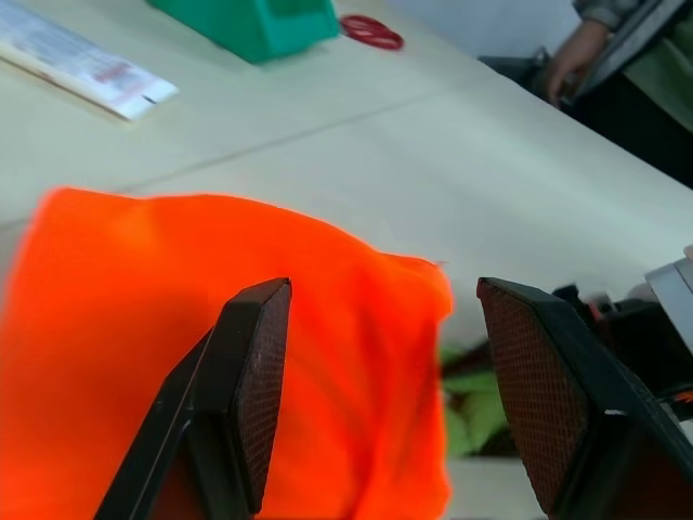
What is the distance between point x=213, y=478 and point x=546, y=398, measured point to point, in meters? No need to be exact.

0.05

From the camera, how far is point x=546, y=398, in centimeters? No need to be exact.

7

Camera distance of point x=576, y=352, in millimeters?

67

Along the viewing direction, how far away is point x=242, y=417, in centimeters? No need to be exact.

6

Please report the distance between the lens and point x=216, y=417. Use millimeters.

60

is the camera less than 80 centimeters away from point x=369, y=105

yes

